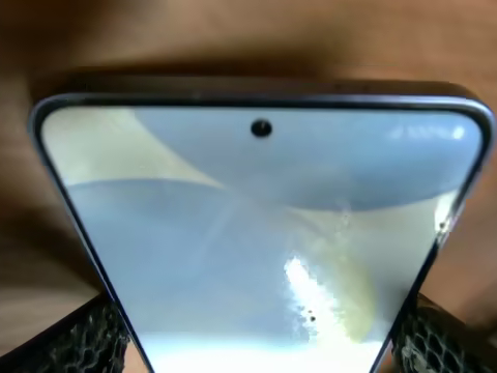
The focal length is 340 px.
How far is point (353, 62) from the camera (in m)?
0.083
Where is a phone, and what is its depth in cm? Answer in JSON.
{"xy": [263, 193], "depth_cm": 5.8}
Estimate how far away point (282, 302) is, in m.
0.079
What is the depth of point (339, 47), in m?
0.078
